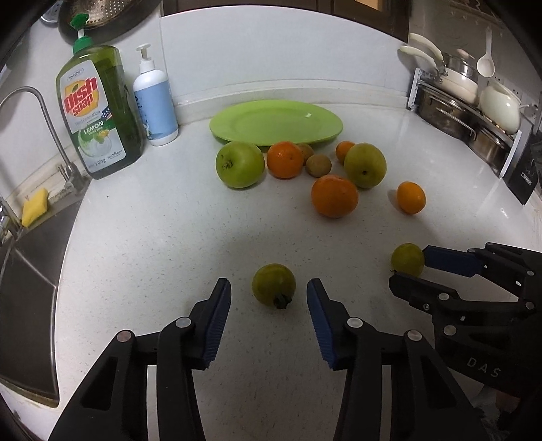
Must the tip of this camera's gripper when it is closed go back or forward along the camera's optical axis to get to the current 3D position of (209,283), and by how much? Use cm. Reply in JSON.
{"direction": "forward", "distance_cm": 1.9}

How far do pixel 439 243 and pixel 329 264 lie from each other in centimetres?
13.3

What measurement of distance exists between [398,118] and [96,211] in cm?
67.3

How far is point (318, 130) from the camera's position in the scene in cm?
29.4

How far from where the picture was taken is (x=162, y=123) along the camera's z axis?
0.908 ft

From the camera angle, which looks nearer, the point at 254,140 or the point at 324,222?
the point at 324,222

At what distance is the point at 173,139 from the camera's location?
0.314 metres

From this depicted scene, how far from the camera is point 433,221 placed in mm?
185

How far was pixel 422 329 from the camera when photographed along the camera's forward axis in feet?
0.376

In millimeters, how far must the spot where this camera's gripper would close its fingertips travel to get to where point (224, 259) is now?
49

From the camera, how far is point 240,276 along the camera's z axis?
153mm

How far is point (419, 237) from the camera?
172mm

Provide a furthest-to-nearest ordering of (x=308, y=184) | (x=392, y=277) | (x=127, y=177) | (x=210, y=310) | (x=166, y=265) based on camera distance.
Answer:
(x=127, y=177), (x=308, y=184), (x=166, y=265), (x=392, y=277), (x=210, y=310)

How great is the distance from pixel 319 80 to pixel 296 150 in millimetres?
352

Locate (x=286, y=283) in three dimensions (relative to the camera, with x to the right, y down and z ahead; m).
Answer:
(0.011, 0.033, 0.125)

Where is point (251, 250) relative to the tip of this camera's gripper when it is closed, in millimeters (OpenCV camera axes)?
(-13, -19, 37)

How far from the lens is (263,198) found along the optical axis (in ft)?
0.678

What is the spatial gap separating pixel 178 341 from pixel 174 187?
20.3cm

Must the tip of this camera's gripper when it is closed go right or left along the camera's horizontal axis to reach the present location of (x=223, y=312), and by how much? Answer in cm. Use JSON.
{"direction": "left", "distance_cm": 2.2}

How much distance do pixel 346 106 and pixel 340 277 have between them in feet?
1.563

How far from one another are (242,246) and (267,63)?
40.0 cm

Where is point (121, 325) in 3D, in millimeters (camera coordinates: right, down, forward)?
(-116, 75, 122)

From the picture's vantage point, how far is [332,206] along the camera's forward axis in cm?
16.9

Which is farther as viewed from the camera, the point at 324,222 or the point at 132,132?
the point at 132,132

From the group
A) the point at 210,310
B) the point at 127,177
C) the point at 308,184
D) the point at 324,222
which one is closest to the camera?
the point at 210,310

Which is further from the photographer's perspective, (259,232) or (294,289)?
(259,232)

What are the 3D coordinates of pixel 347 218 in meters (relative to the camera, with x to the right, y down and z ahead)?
(0.075, -0.011, 0.188)
